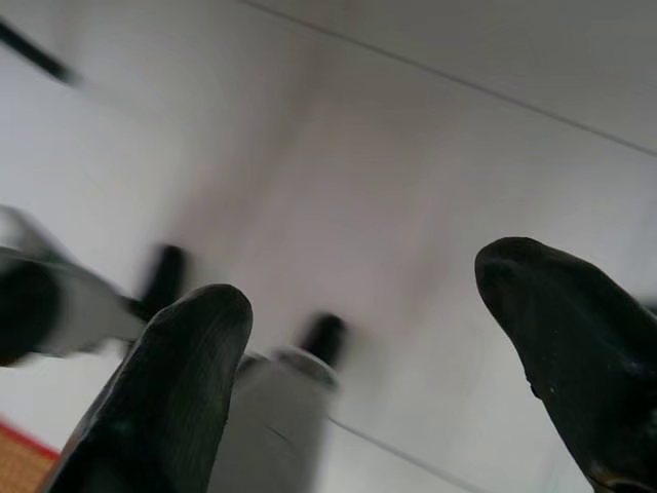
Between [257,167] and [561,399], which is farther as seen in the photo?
[257,167]

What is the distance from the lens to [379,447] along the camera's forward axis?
1.950 feet

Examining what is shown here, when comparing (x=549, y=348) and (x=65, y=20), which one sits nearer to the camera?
(x=549, y=348)

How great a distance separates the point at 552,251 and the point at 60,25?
1.115 m

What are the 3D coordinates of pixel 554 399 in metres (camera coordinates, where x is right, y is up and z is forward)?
(0.040, -0.028, 0.074)

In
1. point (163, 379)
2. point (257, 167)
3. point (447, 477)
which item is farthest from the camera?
point (257, 167)

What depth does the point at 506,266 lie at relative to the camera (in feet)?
0.287

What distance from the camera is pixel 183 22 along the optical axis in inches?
35.27

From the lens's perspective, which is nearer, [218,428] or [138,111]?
[218,428]

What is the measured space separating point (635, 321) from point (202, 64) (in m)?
0.952

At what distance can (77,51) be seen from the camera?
0.871 meters

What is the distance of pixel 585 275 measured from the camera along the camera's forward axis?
2.83 inches

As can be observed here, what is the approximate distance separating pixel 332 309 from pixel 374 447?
205 mm

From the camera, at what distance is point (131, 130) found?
0.837 m

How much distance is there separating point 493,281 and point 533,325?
16 mm

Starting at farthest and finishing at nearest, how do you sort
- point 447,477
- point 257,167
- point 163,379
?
point 257,167 > point 447,477 > point 163,379

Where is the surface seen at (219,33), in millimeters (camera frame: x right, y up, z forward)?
(-237, 447, 890)

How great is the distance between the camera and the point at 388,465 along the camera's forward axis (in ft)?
1.928

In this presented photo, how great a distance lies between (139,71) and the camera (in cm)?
86.7

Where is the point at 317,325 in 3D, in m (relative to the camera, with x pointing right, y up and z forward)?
(-0.018, -0.127, 0.637)

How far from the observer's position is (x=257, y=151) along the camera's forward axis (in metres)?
0.830
